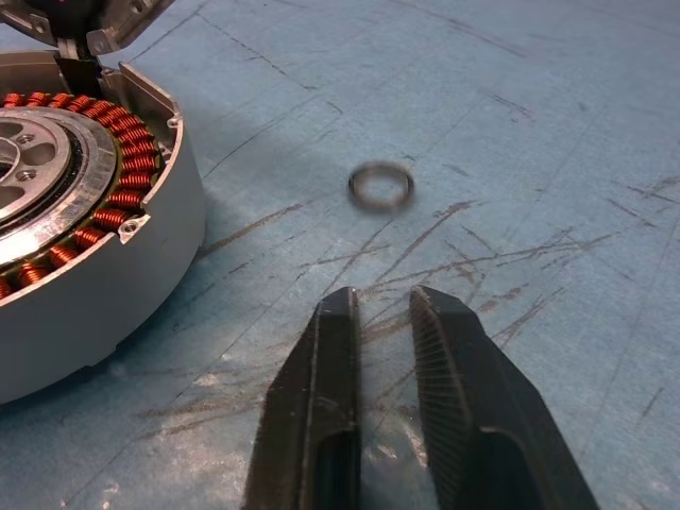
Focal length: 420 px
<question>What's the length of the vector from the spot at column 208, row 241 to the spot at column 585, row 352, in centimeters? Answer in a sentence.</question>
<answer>A straight line from the spot at column 208, row 241 to the spot at column 585, row 352 would be 10.2cm long.</answer>
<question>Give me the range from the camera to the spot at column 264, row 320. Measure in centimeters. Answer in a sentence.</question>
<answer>In this image, the depth of the spot at column 264, row 320 is roughly 10.4cm.</answer>
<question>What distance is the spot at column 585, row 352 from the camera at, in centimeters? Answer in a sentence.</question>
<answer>The camera is separated from the spot at column 585, row 352 by 9.9cm.</answer>
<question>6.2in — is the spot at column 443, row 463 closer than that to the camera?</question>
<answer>Yes</answer>
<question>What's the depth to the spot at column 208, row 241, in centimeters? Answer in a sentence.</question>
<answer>From the viewpoint of this photo, the spot at column 208, row 241 is 11.9cm away.</answer>
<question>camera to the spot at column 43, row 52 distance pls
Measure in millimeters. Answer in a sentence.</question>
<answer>From the lens, the spot at column 43, row 52 is about 118mm away.</answer>
